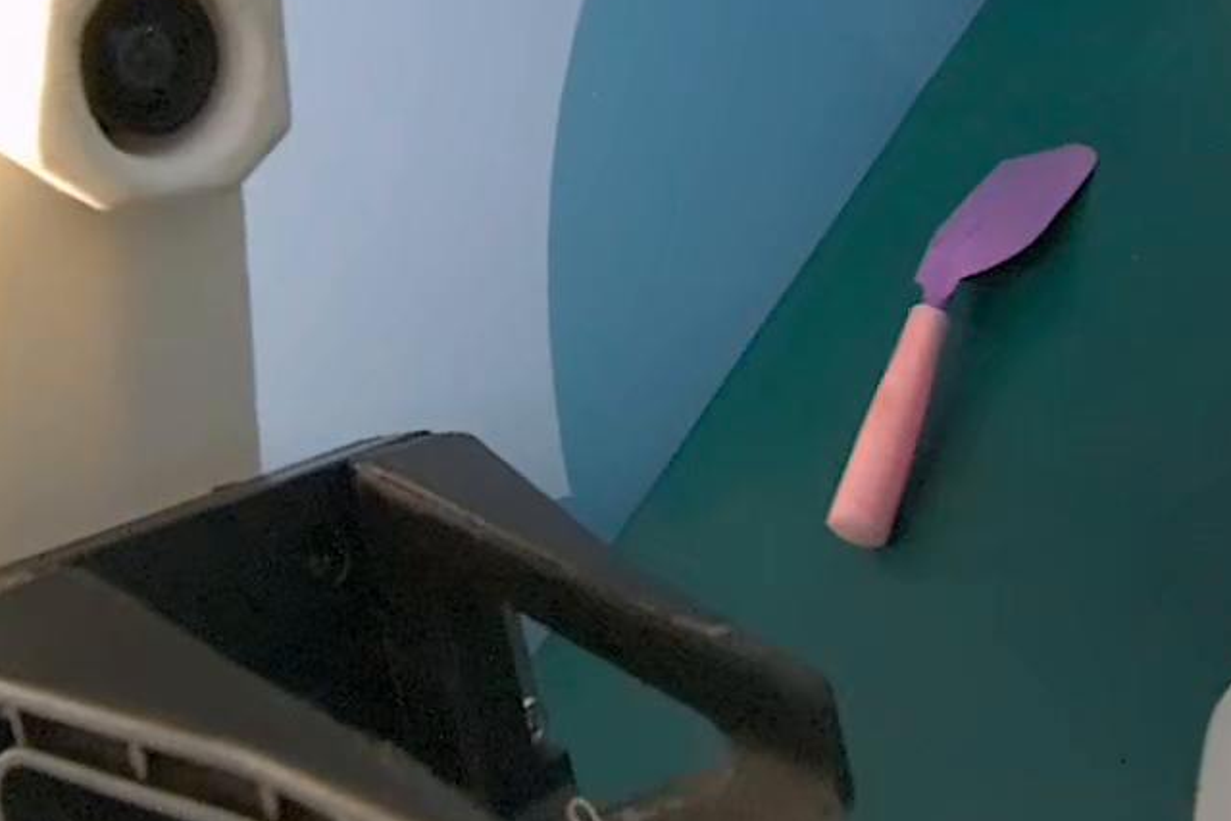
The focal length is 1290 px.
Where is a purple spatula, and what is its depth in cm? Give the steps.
Location: (1006, 210)
Endpoints: (832, 530), (1040, 153)
Size in the image = sqrt((1040 - 832)^2 + (530 - 153)^2) = 431 px
Real size ≈ 19.9 cm
Distance = focal length * real size / size in the image = 1290 * 19.9 / 431 = 59.6 cm
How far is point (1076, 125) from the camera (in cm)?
60.4
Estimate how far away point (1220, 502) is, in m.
0.419
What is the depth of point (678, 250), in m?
0.771
